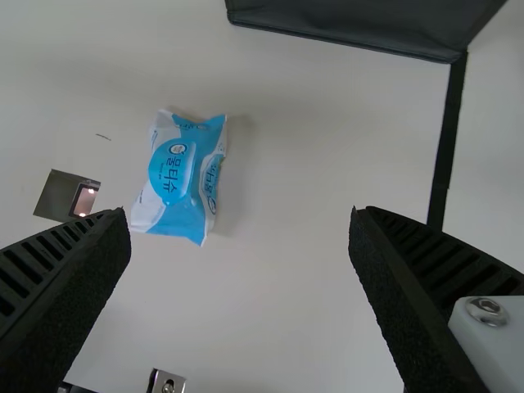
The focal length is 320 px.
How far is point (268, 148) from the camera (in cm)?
38.9
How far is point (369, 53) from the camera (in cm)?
40.8
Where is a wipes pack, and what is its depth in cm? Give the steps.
Pixel: (175, 205)
Edges: (168, 234), (193, 122)
Size in the image = sqrt((193 - 168)^2 + (234 - 122)^2) = 115 px
Real size ≈ 12.7 cm
Distance from the camera = focal length * real size / size in the image = 320 * 12.7 / 115 = 35.3 cm
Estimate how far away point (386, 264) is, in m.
0.084
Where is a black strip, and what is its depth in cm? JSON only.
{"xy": [457, 73], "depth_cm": 39.4}
